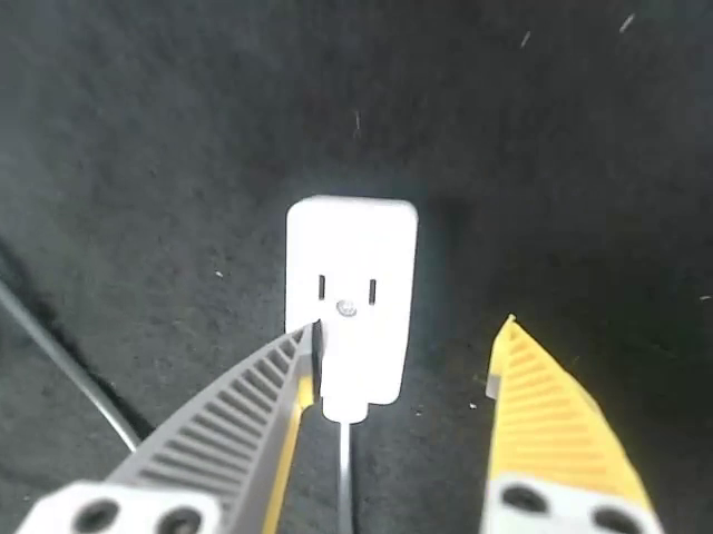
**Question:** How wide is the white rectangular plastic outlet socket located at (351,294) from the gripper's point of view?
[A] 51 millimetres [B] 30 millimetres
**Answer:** B

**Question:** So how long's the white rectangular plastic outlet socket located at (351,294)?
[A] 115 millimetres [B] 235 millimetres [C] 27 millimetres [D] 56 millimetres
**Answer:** D

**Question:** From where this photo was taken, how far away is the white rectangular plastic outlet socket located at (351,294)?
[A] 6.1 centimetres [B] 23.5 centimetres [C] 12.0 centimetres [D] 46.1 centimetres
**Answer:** C

